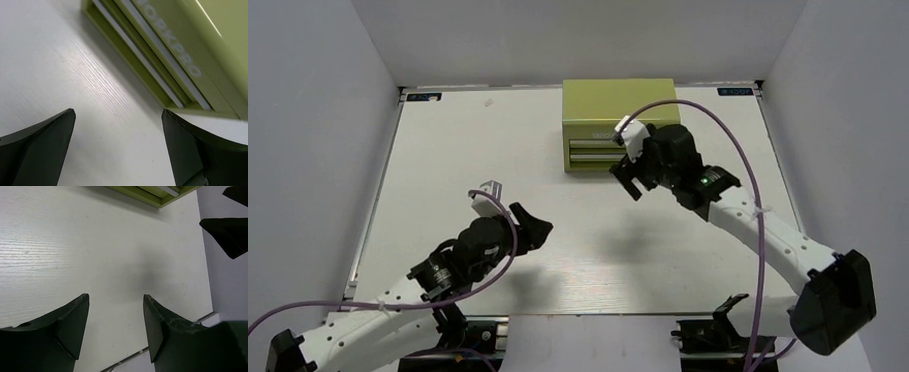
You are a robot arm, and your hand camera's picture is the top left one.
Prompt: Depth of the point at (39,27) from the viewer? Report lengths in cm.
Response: 29.6

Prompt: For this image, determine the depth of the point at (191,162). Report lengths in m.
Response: 0.088

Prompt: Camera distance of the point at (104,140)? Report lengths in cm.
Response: 31.7

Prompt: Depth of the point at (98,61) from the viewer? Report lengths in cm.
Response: 32.3

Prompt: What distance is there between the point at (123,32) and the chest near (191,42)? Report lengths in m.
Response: 0.125

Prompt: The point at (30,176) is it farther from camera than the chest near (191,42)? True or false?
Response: false

